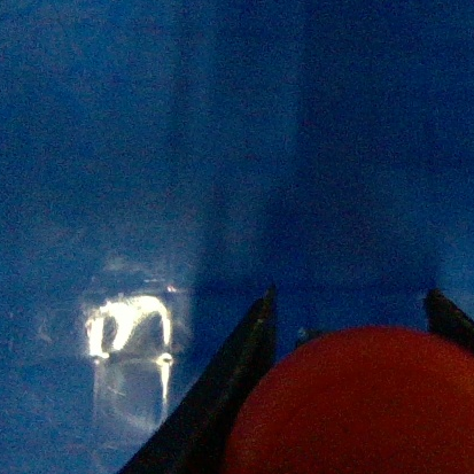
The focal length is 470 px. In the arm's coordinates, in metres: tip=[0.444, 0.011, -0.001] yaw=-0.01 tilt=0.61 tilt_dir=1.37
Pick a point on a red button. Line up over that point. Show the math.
Red button: pixel (388, 404)
Spot straight below the gripper: (347, 318)
Gap right in the picture ≈ -0.004 m
Gap up in the picture ≈ -0.004 m
Picture right, in the arm's axes = (cos(yaw), sin(yaw)) = (cos(-0.01), sin(-0.01)) = (1.000, -0.010)
Picture up, in the arm's axes = (-sin(yaw), cos(yaw)) = (0.010, 1.000)
Move = gap right * picture right + gap up * picture up = -0.004 * (1.000, -0.010) + (-0.004) * (0.010, 1.000) = (-0.004, -0.004) m
Goal = tip + move = (0.444, 0.011) + (-0.004, -0.004) = (0.440, 0.007) m
Length of the move = sqrt((-0.004)^2 + (-0.004)^2) = 0.006 m
Lined up before the move (within 0.02 m)? 0.006 < 0.02, so yes
